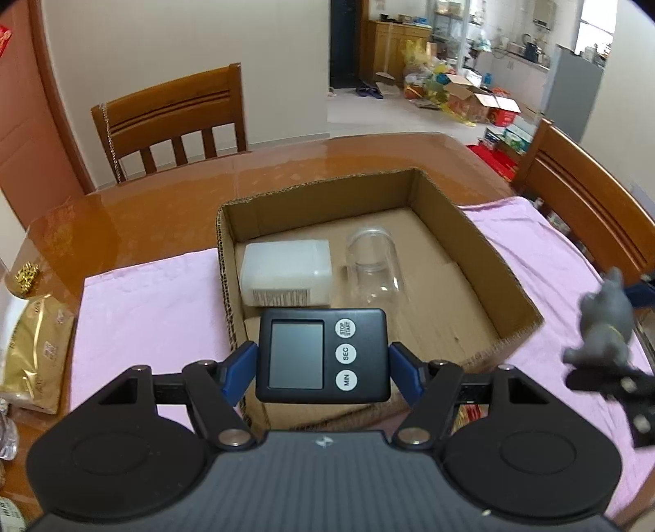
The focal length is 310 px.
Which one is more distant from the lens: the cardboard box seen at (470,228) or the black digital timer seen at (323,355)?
cardboard box
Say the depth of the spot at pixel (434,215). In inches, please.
14.1
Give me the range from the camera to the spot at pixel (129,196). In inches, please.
17.9
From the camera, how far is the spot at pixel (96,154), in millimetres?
1575
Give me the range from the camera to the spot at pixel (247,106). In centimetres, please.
177.2
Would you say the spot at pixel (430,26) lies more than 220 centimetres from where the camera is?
yes
